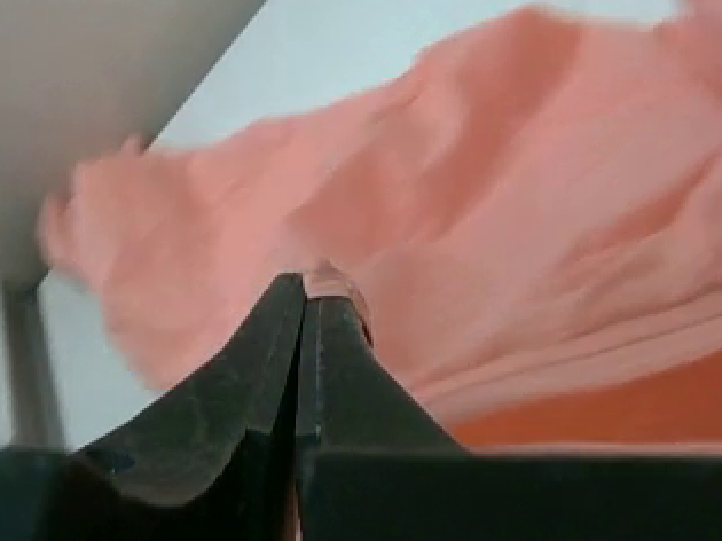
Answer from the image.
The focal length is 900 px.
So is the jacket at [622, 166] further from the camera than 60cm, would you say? No.
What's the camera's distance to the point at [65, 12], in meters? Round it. The camera is 0.64m from the point at [65, 12].
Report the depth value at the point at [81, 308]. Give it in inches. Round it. About 25in.
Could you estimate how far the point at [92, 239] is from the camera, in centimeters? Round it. 59cm or so.
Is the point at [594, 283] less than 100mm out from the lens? No.
